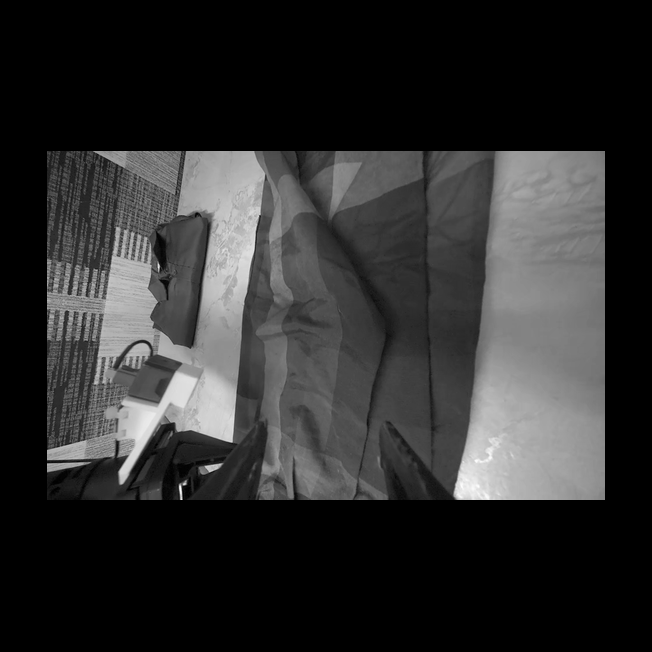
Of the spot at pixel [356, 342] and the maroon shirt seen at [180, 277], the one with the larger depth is the maroon shirt seen at [180, 277].
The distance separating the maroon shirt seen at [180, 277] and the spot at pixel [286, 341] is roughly 31.7cm.
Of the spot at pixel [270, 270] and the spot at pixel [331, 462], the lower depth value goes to the spot at pixel [331, 462].
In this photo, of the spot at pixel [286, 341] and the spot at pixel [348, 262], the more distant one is the spot at pixel [286, 341].
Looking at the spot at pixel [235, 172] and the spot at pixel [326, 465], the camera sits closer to the spot at pixel [326, 465].
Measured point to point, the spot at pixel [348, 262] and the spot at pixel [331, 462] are 18.6cm apart.
